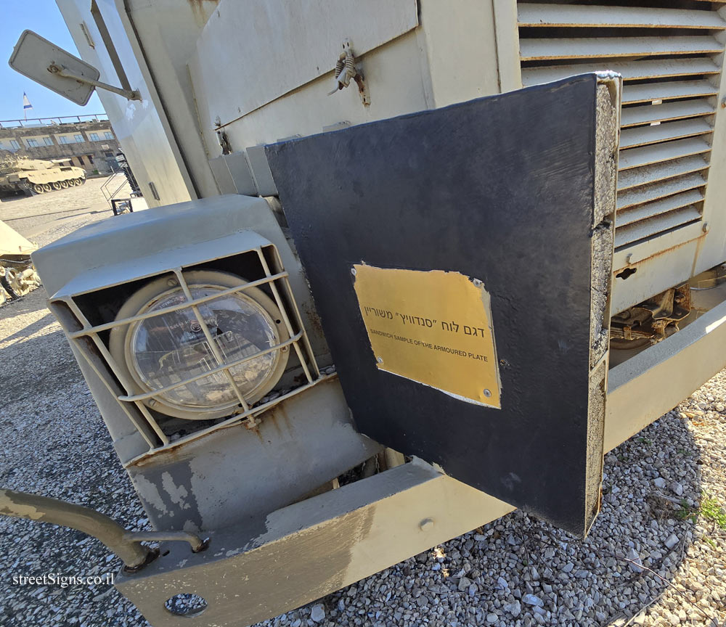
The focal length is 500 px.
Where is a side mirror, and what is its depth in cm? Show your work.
Pixel: (59, 70)
Edge pixels: (14, 48), (140, 99)
Apparent size = sqrt((140 - 14)**2 + (99 - 48)**2) = 136 px
Physical size ~ 30.7 cm
Distance from the camera = focal length * physical size / apparent size = 500 * 30.7 / 136 = 112.9 cm
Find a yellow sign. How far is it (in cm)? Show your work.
Pixel: (430, 329)
Edge pixels: (353, 265), (500, 387)
Apparent size = sqrt((500 - 353)**2 + (387 - 265)**2) = 191 px
Physical size ~ 19.7 cm
Distance from the camera = focal length * physical size / apparent size = 500 * 19.7 / 191 = 51.6 cm
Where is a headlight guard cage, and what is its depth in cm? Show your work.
Pixel: (177, 270)
Edge pixels: (68, 335), (299, 316)
Apparent size = sqrt((299 - 68)**2 + (335 - 316)**2) = 232 px
Physical size ~ 25.7 cm
Distance from the camera = focal length * physical size / apparent size = 500 * 25.7 / 232 = 55.4 cm
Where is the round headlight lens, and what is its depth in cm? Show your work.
Pixel: (192, 348)
Edge pixels: (109, 348), (287, 338)
Apparent size = sqrt((287 - 109)**2 + (348 - 338)**2) = 178 px
Physical size ~ 20.3 cm
Distance from the camera = focal length * physical size / apparent size = 500 * 20.3 / 178 = 57.0 cm
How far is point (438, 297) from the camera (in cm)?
48.6
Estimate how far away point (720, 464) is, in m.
0.901
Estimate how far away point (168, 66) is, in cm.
113.0
